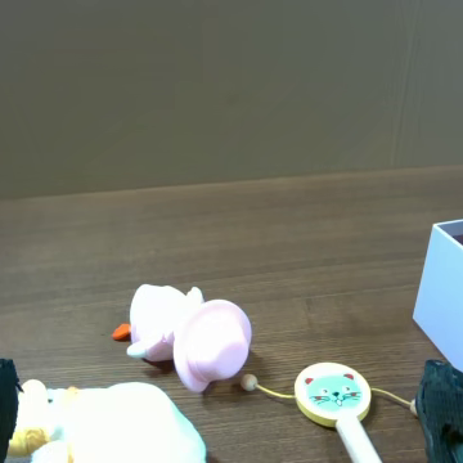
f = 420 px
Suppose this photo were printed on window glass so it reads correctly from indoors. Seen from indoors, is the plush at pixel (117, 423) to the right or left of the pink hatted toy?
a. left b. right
a.
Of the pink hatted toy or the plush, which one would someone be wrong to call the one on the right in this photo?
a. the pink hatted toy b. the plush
b.
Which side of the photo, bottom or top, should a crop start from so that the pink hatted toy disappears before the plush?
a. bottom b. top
b.
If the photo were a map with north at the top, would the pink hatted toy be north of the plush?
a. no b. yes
b.
